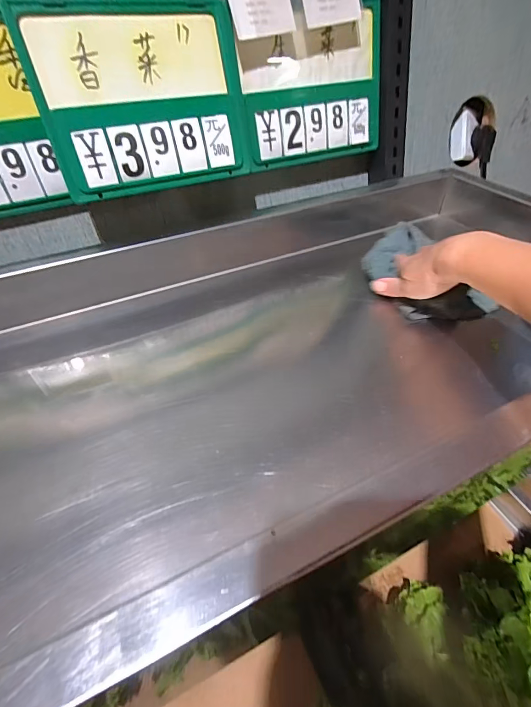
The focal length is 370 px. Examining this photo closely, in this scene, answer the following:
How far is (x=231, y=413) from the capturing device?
104.8 cm

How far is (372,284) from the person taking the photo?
427 mm

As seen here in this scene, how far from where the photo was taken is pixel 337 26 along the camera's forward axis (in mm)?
467

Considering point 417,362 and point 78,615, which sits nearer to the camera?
point 417,362

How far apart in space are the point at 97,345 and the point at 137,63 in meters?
0.308

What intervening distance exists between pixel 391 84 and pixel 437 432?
0.473 metres

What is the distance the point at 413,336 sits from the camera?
0.420 metres

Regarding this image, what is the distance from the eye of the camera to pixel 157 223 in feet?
1.641

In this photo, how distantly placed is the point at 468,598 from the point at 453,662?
0.095 meters

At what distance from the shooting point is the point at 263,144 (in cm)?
48.4

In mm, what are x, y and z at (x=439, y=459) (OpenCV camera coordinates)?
(202, 123, 415)

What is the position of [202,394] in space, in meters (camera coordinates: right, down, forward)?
(-0.177, 0.119, 1.033)

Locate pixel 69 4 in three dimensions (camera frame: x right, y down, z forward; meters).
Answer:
(-0.186, -0.332, 0.361)

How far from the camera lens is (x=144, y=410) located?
921mm

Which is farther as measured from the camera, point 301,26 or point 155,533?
point 155,533

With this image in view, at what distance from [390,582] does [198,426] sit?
617 millimetres

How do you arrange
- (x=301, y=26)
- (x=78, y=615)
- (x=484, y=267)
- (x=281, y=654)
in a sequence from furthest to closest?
(x=78, y=615)
(x=281, y=654)
(x=301, y=26)
(x=484, y=267)

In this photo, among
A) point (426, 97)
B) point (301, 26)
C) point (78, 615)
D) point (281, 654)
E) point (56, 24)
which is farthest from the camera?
point (78, 615)

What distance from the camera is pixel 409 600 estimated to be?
18.02 inches

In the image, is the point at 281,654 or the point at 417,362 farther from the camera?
the point at 281,654

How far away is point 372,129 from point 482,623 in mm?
678

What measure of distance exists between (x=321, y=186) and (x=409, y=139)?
0.183m

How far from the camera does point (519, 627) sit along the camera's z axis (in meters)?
0.425
